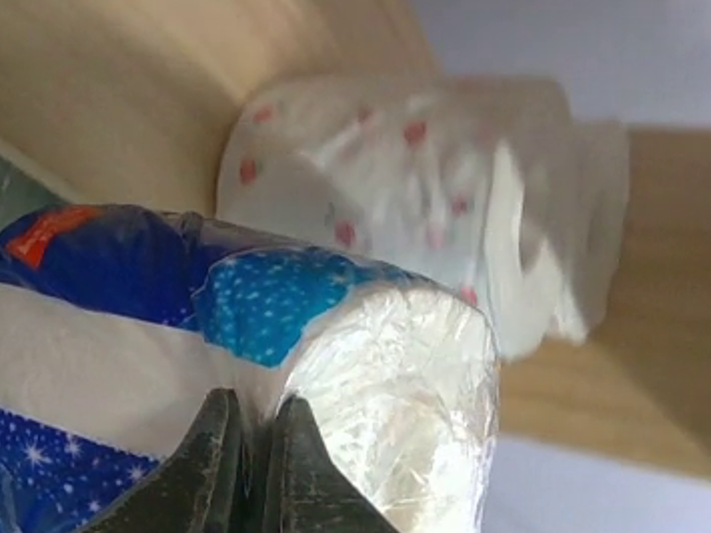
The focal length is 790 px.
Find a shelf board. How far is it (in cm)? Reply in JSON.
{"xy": [663, 389], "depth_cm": 41.0}
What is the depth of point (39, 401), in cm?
16.1
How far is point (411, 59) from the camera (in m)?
0.445
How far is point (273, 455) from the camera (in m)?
0.110
